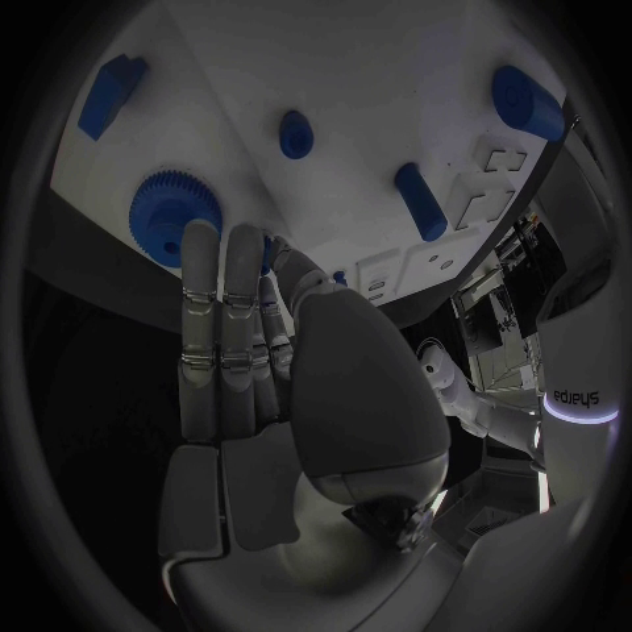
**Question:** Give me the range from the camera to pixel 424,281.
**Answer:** Roughly 27.3 centimeters.

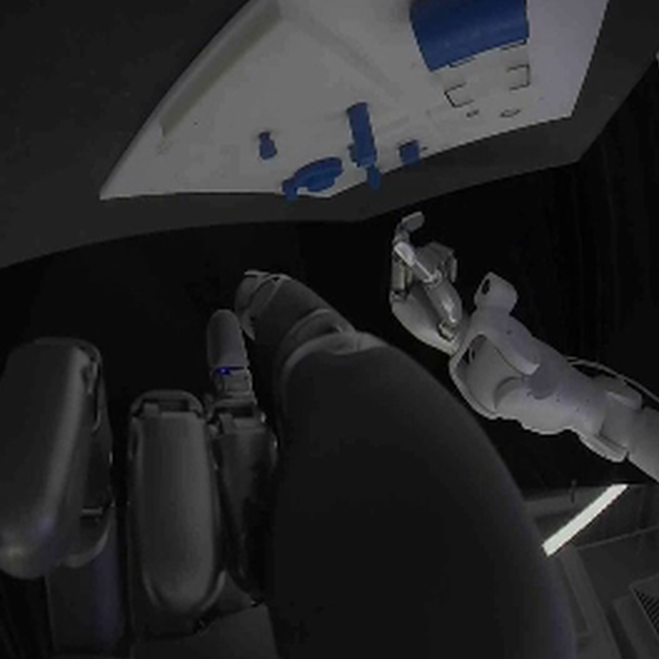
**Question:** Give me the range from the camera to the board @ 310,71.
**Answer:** Roughly 18.3 centimeters.

